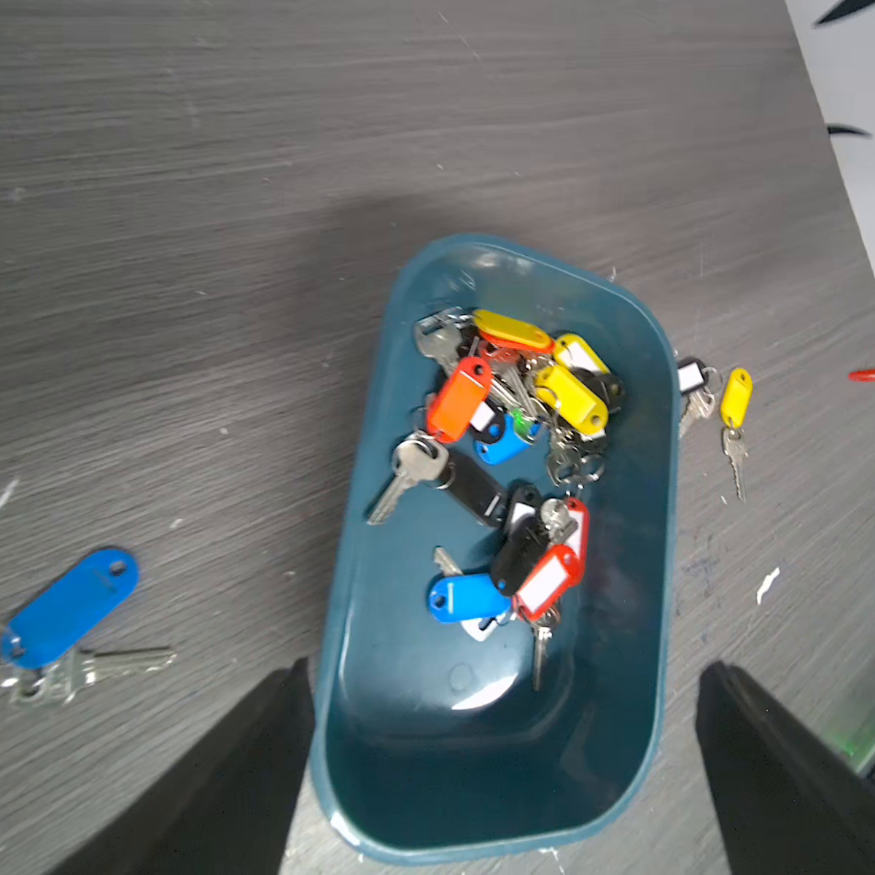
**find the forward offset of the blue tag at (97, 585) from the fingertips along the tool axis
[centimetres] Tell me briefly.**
Approximately 8.9 cm.

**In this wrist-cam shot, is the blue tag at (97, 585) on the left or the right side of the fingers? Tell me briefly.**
The answer is left.

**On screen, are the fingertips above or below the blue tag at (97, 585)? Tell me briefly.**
In the image, the fingertips are below the blue tag at (97, 585).

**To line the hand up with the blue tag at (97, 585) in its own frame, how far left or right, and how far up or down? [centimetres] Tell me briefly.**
Move 16.4 cm to the left and 5.9 cm down.

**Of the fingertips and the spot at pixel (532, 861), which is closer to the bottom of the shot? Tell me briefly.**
The spot at pixel (532, 861) is nearer the bottom of the shot than the fingertips.

